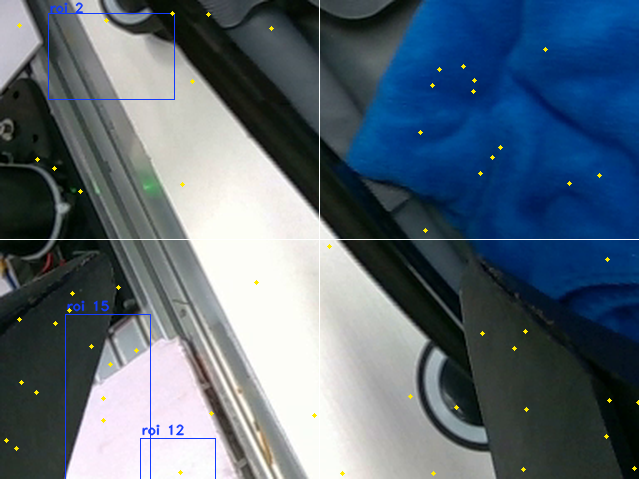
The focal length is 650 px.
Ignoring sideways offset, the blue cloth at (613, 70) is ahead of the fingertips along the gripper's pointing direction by 0.07m.
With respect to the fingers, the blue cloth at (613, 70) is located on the right.
